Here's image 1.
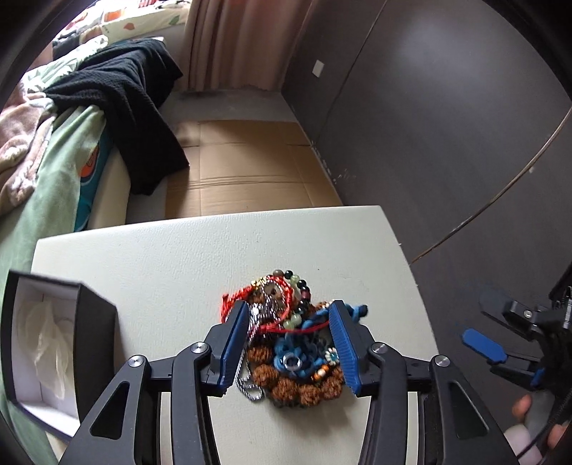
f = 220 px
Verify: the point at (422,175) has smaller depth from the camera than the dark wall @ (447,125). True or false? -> False
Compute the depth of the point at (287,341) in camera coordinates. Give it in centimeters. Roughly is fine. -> 15 cm
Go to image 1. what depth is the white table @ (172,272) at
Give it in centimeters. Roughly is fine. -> 17 cm
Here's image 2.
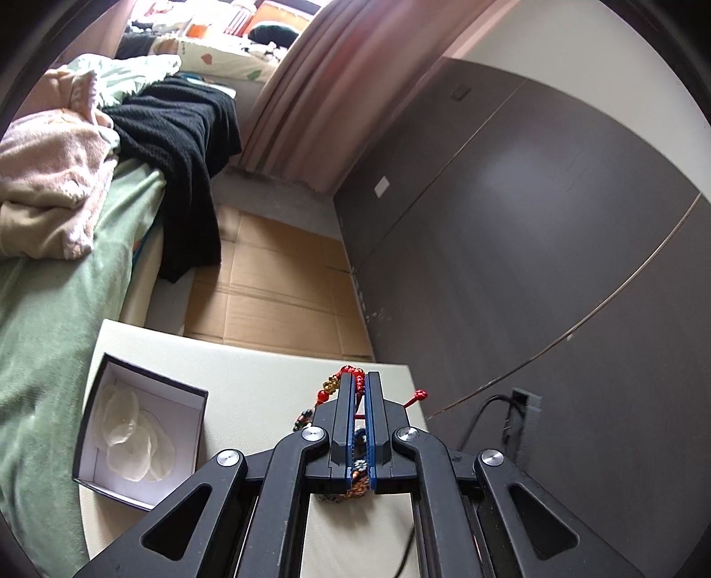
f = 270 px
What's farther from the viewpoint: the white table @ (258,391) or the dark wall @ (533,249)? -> The dark wall
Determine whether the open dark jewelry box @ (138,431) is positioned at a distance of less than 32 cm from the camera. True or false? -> True
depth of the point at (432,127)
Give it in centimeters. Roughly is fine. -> 99 cm
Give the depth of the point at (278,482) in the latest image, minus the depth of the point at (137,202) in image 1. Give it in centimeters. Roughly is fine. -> -60 cm
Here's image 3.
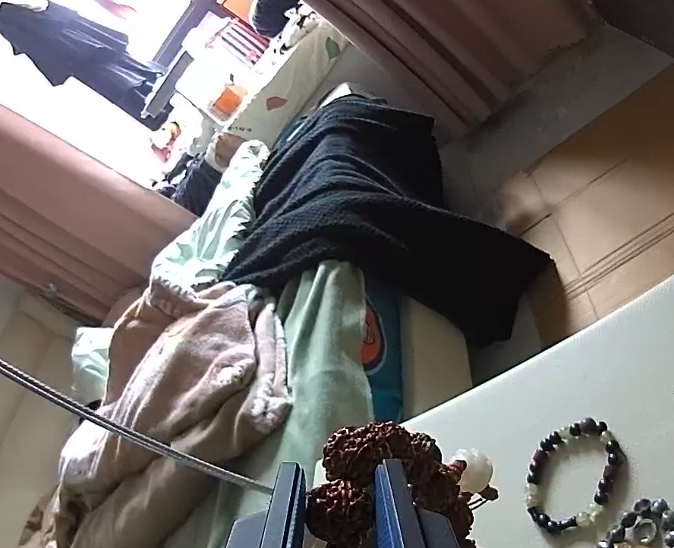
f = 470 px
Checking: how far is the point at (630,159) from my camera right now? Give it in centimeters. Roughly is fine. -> 90 cm
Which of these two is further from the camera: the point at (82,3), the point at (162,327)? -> The point at (82,3)
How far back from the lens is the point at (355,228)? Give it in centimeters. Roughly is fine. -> 74 cm
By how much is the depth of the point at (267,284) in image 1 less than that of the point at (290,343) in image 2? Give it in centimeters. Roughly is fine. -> 71 cm
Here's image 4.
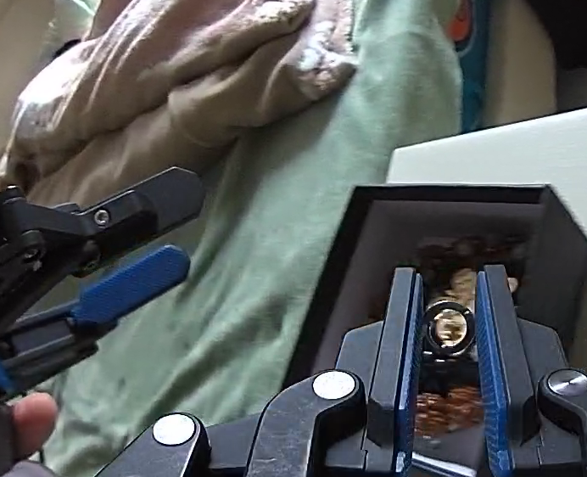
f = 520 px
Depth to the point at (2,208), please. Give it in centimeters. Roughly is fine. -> 12 cm
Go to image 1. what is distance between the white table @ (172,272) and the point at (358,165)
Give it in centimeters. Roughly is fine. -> 78 cm
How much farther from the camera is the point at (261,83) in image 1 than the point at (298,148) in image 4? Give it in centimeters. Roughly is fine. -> 72 cm
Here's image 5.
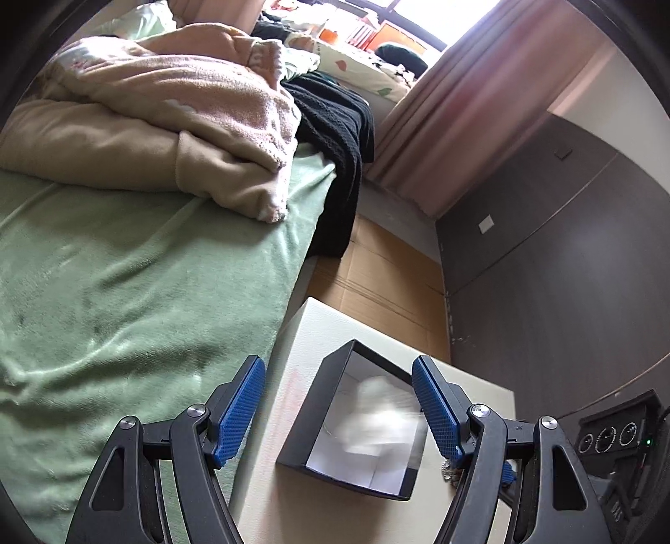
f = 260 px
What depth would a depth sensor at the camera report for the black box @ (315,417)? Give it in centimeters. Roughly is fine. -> 18 cm
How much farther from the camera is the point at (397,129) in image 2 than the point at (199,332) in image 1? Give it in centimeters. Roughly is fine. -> 105 cm
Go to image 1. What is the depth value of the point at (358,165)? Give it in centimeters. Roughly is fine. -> 77 cm
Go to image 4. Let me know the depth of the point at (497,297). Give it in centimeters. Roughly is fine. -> 10 cm
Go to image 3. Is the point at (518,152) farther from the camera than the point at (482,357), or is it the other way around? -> The point at (518,152)
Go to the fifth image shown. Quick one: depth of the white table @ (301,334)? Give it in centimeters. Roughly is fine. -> 26 cm
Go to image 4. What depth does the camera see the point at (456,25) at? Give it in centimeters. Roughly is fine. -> 49 cm
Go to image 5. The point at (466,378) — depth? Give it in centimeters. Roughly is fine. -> 35 cm
